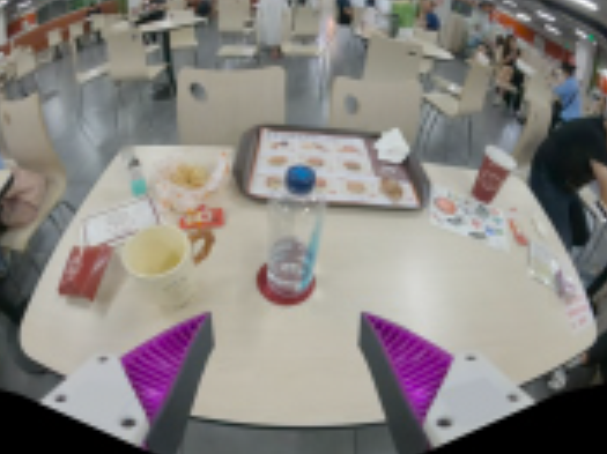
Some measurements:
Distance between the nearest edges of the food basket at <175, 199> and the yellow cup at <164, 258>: 123 millimetres
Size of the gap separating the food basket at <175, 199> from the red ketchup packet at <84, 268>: 119 millimetres
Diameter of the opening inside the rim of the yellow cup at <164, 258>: 85 millimetres
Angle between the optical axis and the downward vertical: 43°
